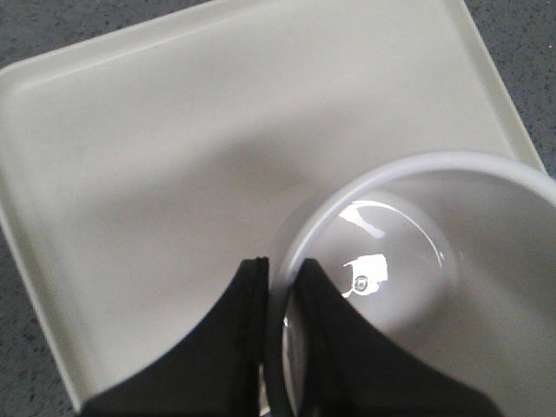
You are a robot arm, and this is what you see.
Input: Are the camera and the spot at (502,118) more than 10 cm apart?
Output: yes
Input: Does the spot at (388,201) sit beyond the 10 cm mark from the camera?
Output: yes
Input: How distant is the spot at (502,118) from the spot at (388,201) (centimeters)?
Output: 16.4 cm
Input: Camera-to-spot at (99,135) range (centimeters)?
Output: 23.5 cm
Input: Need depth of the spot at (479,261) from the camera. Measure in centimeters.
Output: 16.2 cm
